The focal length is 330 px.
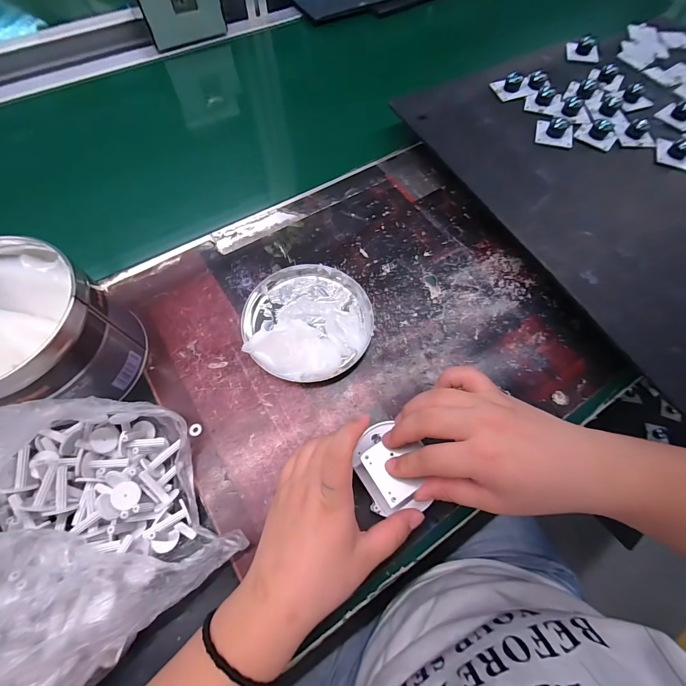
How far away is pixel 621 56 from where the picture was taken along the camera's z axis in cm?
50.8

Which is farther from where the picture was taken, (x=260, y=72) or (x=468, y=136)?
(x=260, y=72)

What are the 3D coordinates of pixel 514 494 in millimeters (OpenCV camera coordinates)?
(103, 90, 198)

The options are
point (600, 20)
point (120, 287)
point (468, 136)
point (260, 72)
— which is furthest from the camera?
point (600, 20)

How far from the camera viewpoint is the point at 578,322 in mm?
345

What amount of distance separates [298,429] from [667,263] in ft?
1.304

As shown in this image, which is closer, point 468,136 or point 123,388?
point 123,388

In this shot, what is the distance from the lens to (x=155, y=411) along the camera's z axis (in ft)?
0.871

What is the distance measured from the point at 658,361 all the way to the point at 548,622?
0.745 feet

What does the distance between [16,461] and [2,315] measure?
4.55 inches

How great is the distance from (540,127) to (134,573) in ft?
1.998

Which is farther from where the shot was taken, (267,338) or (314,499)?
(267,338)

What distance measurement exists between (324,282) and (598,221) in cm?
30.5

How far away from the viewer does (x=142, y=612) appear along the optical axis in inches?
8.58

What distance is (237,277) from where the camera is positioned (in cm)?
36.5

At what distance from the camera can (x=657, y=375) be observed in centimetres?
28.3

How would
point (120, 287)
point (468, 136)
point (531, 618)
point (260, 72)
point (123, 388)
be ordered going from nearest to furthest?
point (531, 618), point (123, 388), point (120, 287), point (468, 136), point (260, 72)

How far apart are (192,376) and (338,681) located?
356mm

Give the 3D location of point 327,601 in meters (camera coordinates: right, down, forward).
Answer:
(-0.010, 0.156, 0.201)

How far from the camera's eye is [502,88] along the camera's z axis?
45.0cm

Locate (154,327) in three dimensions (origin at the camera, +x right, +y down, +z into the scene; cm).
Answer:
(-19.1, -1.6, 33.6)

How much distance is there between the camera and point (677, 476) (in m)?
0.212

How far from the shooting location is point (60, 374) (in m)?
0.246
